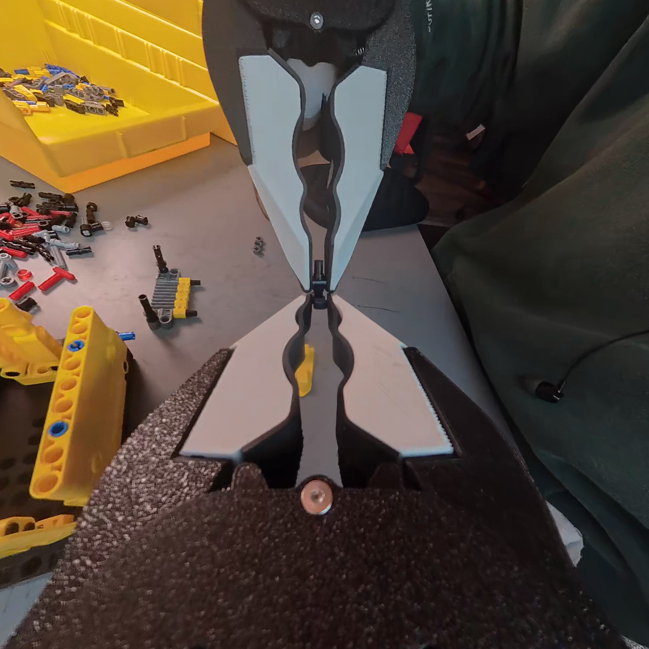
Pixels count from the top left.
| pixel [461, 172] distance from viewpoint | 242.1 cm |
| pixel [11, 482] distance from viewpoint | 11.5 cm |
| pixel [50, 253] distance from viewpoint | 21.3 cm |
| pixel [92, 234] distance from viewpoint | 23.5 cm |
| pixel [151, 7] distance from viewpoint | 40.6 cm |
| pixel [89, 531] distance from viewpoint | 5.0 cm |
